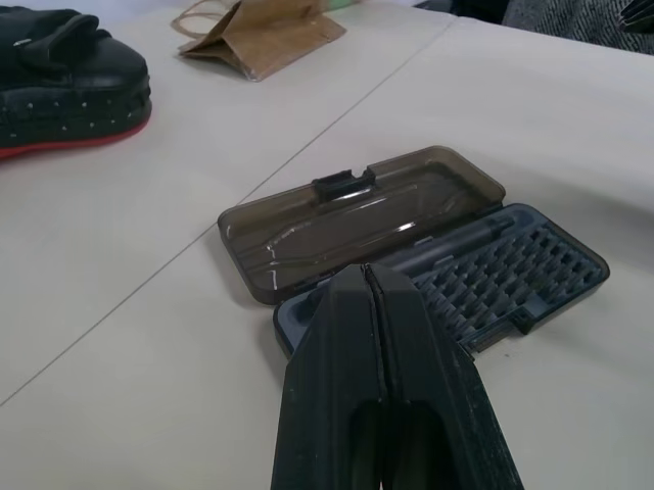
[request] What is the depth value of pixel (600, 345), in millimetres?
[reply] 219 millimetres
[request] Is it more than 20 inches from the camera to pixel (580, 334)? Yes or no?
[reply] no
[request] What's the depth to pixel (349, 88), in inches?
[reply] 17.2 inches
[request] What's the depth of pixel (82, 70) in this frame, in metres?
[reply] 0.308 metres
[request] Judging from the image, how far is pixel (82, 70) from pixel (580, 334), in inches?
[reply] 15.3 inches
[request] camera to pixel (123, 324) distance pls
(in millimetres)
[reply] 218 millimetres
